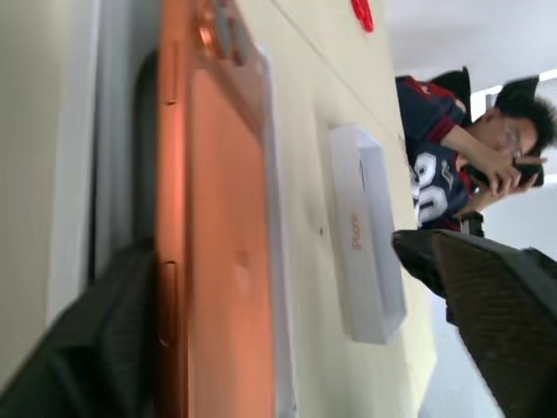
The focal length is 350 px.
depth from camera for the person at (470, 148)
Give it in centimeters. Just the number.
87.6

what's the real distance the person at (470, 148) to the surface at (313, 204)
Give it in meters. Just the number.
0.788

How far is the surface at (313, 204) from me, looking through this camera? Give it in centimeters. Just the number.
26.1

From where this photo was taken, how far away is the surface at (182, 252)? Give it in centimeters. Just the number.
7.8

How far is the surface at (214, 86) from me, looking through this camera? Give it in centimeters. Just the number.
10.4

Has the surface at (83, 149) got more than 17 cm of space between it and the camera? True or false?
False.

